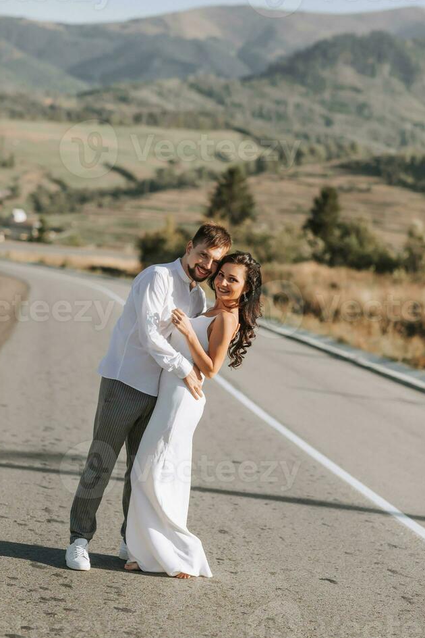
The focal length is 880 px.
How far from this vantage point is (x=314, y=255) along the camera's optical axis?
5126 cm

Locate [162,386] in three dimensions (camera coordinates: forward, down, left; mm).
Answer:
(4931, 376, 281)

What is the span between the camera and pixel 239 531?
6078mm

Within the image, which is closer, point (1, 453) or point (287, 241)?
point (1, 453)

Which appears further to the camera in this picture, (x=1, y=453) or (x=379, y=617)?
(x=1, y=453)

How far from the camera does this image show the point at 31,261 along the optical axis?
61883 mm

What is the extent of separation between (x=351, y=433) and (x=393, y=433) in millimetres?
571

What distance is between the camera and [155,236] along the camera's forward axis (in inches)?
2090

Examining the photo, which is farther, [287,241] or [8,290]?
[287,241]

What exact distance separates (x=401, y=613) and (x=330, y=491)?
2.65m

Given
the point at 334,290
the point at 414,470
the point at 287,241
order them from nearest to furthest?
the point at 414,470 → the point at 334,290 → the point at 287,241

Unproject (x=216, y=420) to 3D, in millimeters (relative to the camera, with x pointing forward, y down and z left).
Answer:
(10312, 1182, -51)

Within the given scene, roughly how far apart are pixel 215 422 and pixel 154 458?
528cm

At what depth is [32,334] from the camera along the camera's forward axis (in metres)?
18.3

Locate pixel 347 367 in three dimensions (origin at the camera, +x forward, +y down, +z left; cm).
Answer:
(1649, 90, -254)

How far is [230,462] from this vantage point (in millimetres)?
8125

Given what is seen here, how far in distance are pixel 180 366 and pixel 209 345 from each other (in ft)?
0.85

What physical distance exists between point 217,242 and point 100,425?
1.22m

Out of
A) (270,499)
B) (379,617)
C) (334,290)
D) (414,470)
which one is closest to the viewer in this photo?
(379,617)

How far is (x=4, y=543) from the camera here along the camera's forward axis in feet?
17.6

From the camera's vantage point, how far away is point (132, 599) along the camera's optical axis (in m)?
4.57

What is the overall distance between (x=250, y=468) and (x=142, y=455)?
324 cm

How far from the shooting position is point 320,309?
2674 centimetres
